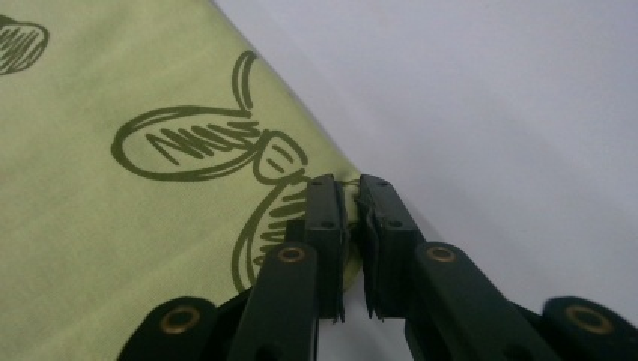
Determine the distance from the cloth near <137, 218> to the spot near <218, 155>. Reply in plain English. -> Just about 4.0 cm.
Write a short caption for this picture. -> A robot gripper closes in on the edge of a patterned piece of fabric.
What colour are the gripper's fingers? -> Black or very dark grey.
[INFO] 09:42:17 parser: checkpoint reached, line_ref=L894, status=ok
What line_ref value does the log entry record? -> The log entry records a line_ref of L894.
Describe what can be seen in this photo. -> A dark two-fingered gripper reaches in from the bottom of the view, with its tips at the edge of a light green fabric. The fabric has dark green, sketch-like winged shapes printed on it. It lies on a plain, pale surface that fills the right side.
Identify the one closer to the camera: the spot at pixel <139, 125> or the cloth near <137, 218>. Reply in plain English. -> That's the cloth near <137, 218>.
